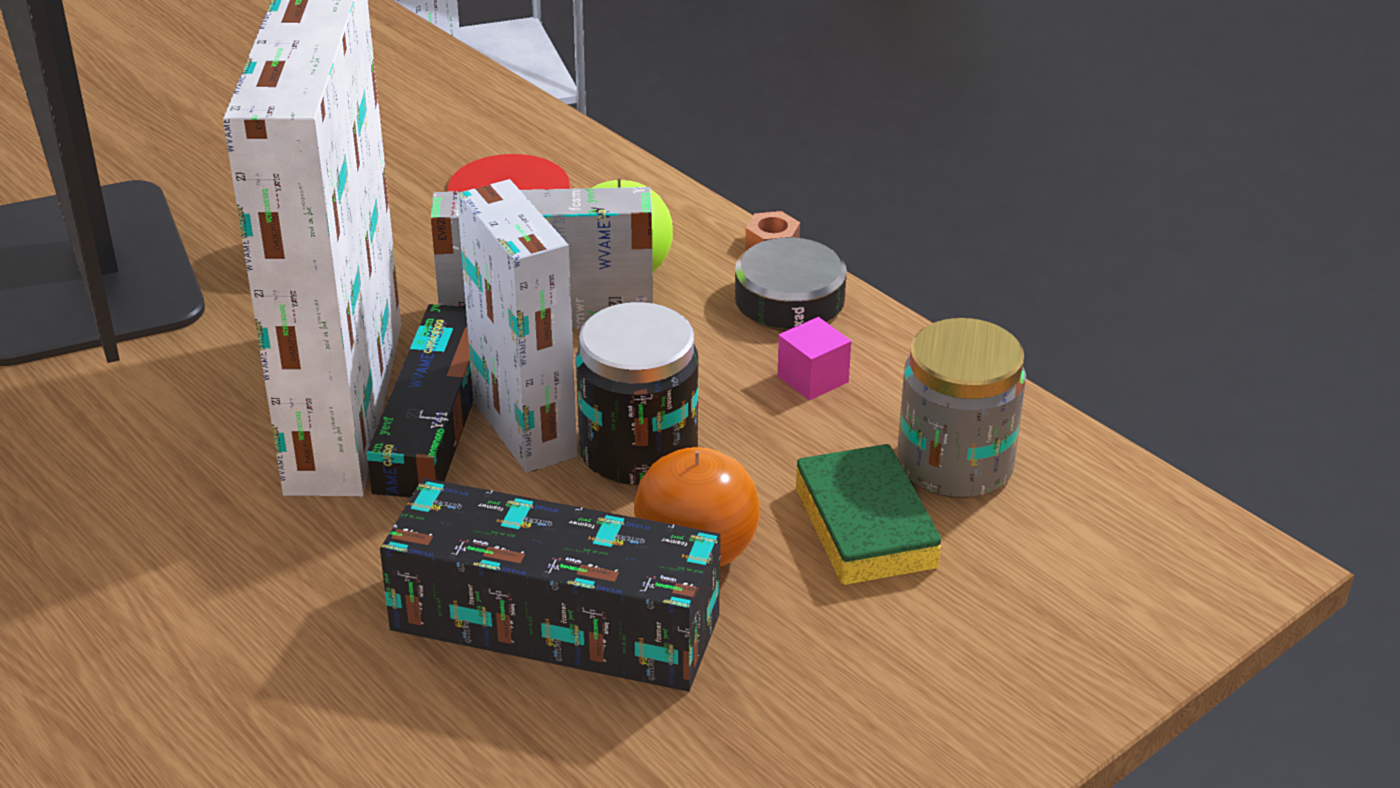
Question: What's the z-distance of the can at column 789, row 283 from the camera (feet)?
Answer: 4.9

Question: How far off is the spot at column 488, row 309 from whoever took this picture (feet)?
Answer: 4.4

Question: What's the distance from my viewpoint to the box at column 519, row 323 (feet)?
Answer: 4.2

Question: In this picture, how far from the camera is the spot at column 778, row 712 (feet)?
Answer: 3.9

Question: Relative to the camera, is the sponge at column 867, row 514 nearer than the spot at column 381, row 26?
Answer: Yep

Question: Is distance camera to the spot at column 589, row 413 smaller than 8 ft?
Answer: Yep

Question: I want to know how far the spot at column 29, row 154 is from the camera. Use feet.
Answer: 5.6

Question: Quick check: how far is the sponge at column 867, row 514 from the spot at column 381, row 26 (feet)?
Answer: 2.8

